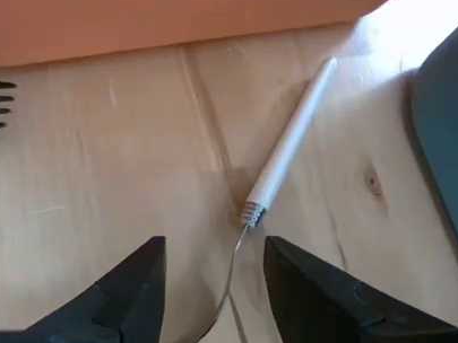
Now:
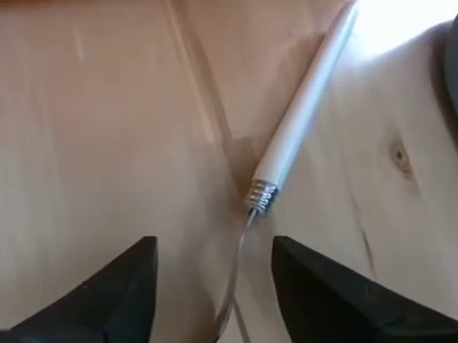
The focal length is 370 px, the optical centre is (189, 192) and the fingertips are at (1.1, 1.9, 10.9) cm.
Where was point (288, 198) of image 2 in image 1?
[277, 215]
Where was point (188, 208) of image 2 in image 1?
[195, 224]
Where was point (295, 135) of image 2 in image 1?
[283, 162]
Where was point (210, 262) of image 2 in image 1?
[212, 267]
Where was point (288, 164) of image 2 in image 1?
[276, 188]
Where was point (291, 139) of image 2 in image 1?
[279, 165]
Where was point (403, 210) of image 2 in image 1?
[374, 226]
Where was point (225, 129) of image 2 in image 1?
[226, 160]
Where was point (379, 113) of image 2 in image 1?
[355, 145]
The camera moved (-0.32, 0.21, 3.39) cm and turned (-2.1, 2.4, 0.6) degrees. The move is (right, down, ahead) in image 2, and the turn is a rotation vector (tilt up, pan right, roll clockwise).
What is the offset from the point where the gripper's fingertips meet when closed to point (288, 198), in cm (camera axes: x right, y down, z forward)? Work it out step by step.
Same point in image 1: (277, 215)
Lens distortion: small
Corrected for the turn = (277, 215) rotated by (2.1, -2.4, -0.6) degrees = (261, 200)
Parallax in x = 261 − 288 = -27 px
Pixels from centre = 261 − 189 = 72 px
Depth = (focal length × move right − pixels from centre × move ahead) / parallax = (370 × (-0.32) − 72 × 3.39) / (-27) = (-118.4 − 244.08) / (-27) = -362.48 / (-27) = 13.4 cm
Right of the camera = (x − centre x) × depth / focal length = (288 − 189) × 13.4 / 370 = 3.6 cm
Down from the camera = (y − centre y) × depth / focal length = (198 − 192) × 13.4 / 370 = 0.2 cm
From the fingertips = (right, down, depth) − fingertips = (3.6, 0.2, 13.4) − (1.1, 1.9, 10.9) = (2.5, -1.7, 2.5) cm
Between the fingers? no
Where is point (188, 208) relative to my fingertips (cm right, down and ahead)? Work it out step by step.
Same point in image 1: (195, 224)
Lens distortion: small
Corrected for the turn = (195, 224) rotated by (2.1, -2.4, -0.6) degrees = (180, 210)
Parallax in x = 180 − 188 = -8 px, too small to triangulate
Depth ≈ 12.3 cm
Right of the camera = (x − centre x) × depth / focal length = (188 − 189) × 12.3 / 370 = 0.0 cm
Down from the camera = (y − centre y) × depth / focal length = (208 − 192) × 12.3 / 370 = 0.5 cm
From the fingertips = (right, down, depth) − fingertips = (0.0, 0.5, 12.3) − (1.1, 1.9, 10.9) = (-1.1, -1.4, 1.4) cm
Between the fingers? no
